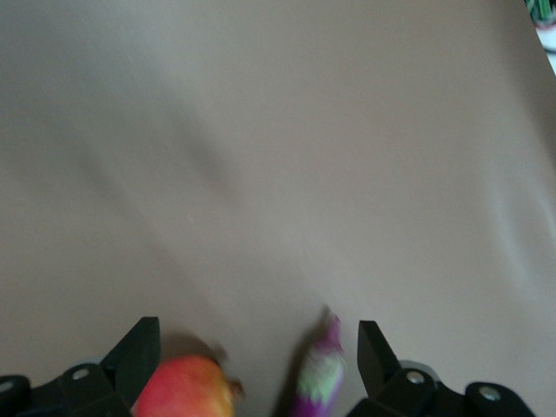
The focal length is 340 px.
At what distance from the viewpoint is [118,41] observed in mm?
262

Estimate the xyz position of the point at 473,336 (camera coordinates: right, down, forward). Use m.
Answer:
(0.208, 0.135, 0.362)

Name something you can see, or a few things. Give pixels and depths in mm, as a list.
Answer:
- pomegranate (187, 388): 254 mm

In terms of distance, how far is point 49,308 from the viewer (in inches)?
11.01

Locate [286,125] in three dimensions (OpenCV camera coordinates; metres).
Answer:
(0.005, -0.076, 0.294)

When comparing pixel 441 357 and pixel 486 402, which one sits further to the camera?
pixel 441 357

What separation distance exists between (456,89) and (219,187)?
0.242 m

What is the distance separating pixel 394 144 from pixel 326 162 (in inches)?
2.71

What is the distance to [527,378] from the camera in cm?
38.3

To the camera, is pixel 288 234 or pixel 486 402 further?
pixel 288 234

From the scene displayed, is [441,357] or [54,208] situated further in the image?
[441,357]

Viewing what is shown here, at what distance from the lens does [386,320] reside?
0.339m

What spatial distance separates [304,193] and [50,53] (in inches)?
8.99

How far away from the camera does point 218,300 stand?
0.306 meters

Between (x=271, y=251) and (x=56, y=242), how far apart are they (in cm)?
17.9

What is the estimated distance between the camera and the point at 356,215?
0.318 m

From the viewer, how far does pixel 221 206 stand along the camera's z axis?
11.58 inches

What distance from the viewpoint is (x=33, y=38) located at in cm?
25.1
